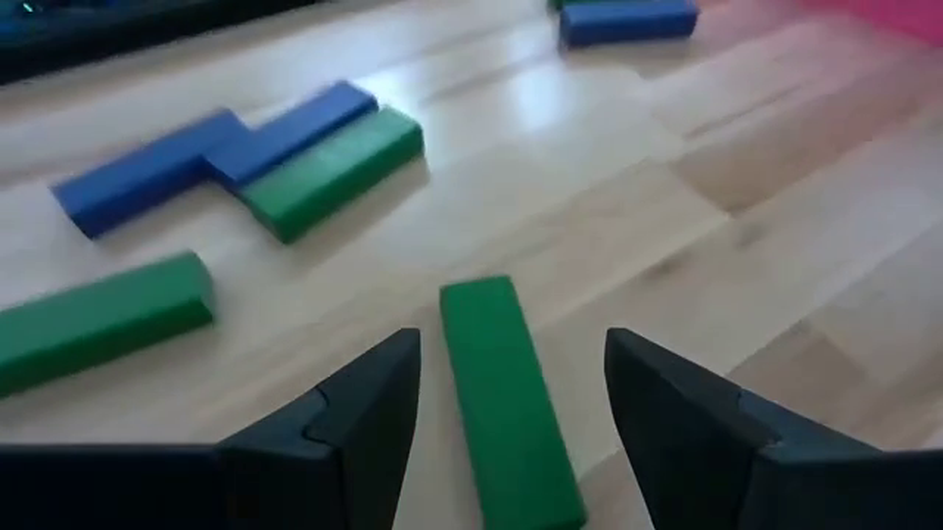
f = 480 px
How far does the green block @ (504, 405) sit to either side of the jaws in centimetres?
0.2 left
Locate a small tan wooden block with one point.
Not in frame.
